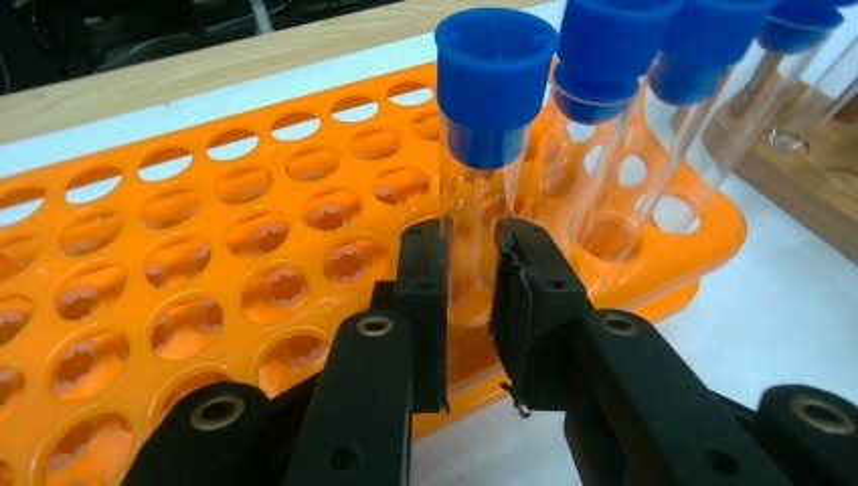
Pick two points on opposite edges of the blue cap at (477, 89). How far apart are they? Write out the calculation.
True size ≈ 1.3 cm
Edge pixels: (438, 89), (543, 89)
Size in pixels = 543 - 438 = 105 px
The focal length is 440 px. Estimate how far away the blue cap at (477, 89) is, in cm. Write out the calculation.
Distance from the camera = focal length · true size / size in pixels = 440 · 1.3 / 105 = 5.4 cm
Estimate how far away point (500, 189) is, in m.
0.067
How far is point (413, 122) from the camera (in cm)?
16.0
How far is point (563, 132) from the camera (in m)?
0.072
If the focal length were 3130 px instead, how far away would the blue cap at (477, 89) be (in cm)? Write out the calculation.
Distance from the camera = focal length · true size / size in pixels = 3130 · 1.3 / 105 = 38.8 cm
